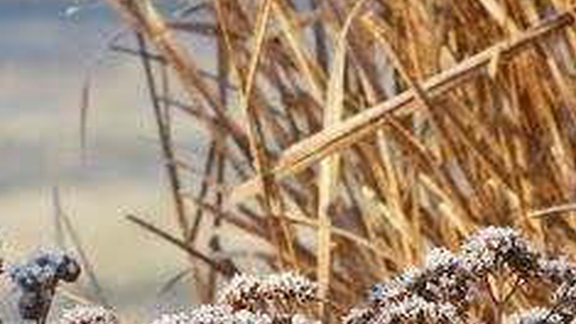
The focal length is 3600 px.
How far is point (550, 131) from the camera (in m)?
1.722
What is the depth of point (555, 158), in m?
1.718
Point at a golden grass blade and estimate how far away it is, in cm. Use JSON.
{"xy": [398, 104], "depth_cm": 166.5}
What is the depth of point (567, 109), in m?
1.698
